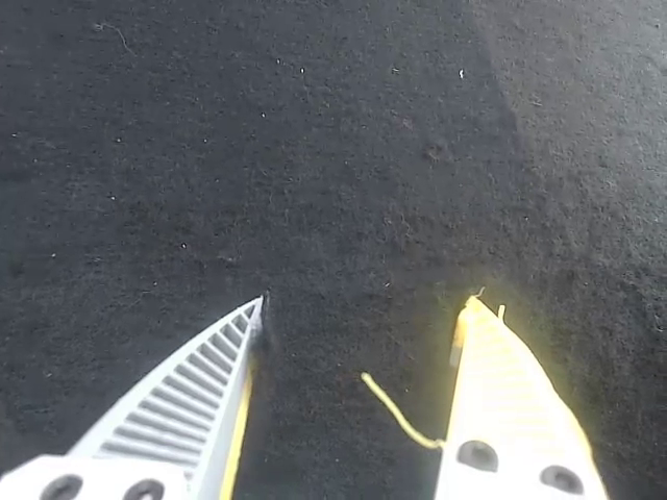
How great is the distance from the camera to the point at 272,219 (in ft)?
0.662

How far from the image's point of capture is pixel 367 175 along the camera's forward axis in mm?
226

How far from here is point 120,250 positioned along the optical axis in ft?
0.584

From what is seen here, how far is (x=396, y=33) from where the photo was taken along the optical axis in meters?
0.280

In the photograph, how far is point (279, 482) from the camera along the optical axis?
157 millimetres

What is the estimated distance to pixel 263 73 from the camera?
238 millimetres

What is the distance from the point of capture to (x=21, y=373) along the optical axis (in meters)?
0.152

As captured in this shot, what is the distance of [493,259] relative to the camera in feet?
0.733

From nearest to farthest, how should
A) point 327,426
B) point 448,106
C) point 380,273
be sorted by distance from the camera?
point 327,426, point 380,273, point 448,106

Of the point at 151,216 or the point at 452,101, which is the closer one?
the point at 151,216

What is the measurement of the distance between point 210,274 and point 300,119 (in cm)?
9.3

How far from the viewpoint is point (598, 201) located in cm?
26.1

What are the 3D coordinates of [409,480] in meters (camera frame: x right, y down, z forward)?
(0.030, 0.084, 0.168)

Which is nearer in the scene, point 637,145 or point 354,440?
point 354,440

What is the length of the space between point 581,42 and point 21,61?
0.343 metres

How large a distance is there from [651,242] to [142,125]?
0.876 ft

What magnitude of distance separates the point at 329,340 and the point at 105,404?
8.0cm

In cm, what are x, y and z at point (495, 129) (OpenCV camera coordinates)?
(9.6, -6.3, 26.6)

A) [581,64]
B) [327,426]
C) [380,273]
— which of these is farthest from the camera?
[581,64]

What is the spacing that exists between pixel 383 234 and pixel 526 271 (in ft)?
0.239

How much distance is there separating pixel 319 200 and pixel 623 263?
0.163 meters

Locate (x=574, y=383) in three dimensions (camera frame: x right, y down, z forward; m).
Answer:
(0.108, 0.060, 0.204)

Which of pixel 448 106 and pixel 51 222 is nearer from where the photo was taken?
pixel 51 222
